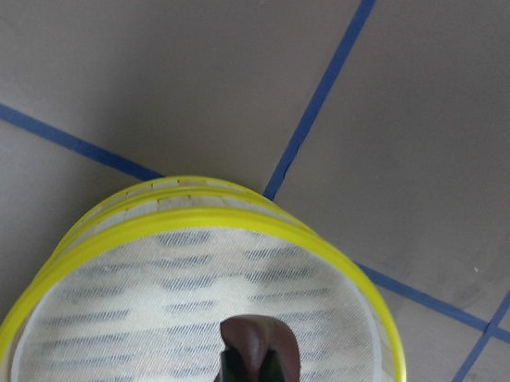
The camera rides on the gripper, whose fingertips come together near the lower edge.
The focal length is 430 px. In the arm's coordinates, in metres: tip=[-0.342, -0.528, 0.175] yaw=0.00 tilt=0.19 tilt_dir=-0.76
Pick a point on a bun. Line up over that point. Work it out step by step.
Bun: at (261, 347)
Where the gripper would land: (216, 289)
Offset right in the image ≈ 0.003 m
Offset up in the image ≈ 0.016 m (measured in the arm's xy plane; from this camera angle, the point appears below the landing spot)
Image right, in the arm's axes = (cos(yaw), sin(yaw)) = (cos(0.00), sin(0.00)) = (1.000, 0.000)
Image up, in the arm's axes = (-sin(yaw), cos(yaw)) = (0.000, 1.000)
Move = offset right · image right + offset up · image up = 0.003 · (1.000, 0.000) + 0.016 · (0.000, 1.000) = (0.003, 0.016) m
Goal = tip + move = (-0.342, -0.528) + (0.003, 0.016) = (-0.339, -0.512) m
Length of the move = √(0.003² + 0.016²) = 0.016 m
Already lined up (within 0.02 m)? 0.016 < 0.02, so yes
